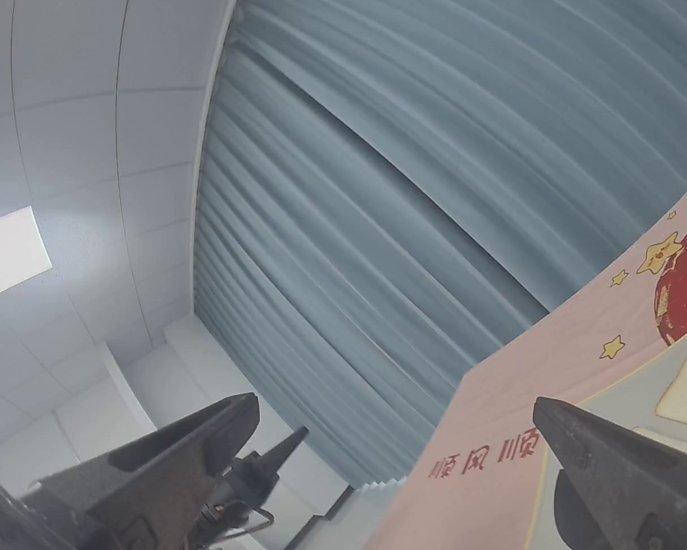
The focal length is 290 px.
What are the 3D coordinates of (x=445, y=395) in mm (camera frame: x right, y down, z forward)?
(512, 637, 1413)

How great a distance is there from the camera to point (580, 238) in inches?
30.26

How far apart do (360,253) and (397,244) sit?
226 mm

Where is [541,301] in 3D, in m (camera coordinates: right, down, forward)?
(0.674, 0.101, 0.870)

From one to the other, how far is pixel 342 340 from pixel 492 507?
1534 millimetres

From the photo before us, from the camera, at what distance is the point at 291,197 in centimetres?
155.7

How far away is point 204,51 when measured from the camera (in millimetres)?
1558

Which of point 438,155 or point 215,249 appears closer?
point 438,155

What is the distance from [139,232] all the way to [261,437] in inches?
90.17

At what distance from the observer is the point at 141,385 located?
2995 millimetres

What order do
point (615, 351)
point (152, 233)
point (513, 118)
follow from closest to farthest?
point (615, 351)
point (513, 118)
point (152, 233)

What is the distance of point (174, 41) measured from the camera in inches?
54.27

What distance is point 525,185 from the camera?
0.833 meters

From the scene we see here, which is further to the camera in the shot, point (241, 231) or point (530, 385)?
point (241, 231)

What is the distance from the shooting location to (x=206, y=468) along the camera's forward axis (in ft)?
0.249

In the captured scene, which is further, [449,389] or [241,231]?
[241,231]

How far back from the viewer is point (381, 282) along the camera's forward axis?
1392 mm

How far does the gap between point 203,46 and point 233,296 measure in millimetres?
1903

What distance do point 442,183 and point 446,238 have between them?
0.211 m

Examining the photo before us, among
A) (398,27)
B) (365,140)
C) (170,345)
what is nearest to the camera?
(398,27)

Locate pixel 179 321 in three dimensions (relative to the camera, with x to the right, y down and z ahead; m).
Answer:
(-1.992, 0.572, 3.402)

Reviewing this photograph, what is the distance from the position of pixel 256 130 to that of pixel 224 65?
55.7 cm

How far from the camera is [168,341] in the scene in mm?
3310
